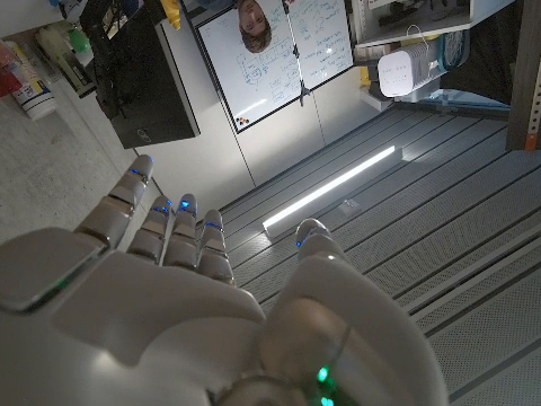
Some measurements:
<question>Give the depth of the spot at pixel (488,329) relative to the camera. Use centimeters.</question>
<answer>about 118.9 cm</answer>
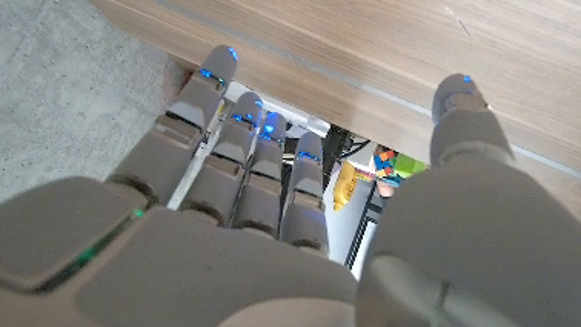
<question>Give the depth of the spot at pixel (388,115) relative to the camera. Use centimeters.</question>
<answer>about 52.8 cm</answer>
